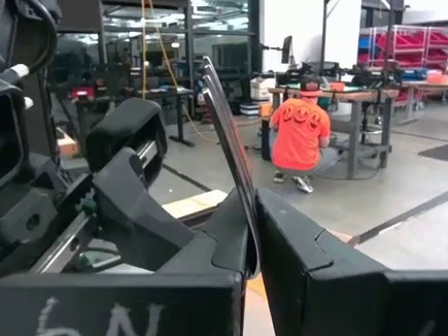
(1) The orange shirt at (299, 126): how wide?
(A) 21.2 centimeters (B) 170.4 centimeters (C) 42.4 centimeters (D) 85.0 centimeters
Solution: C
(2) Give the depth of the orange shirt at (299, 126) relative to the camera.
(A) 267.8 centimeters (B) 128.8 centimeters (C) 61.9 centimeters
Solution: A
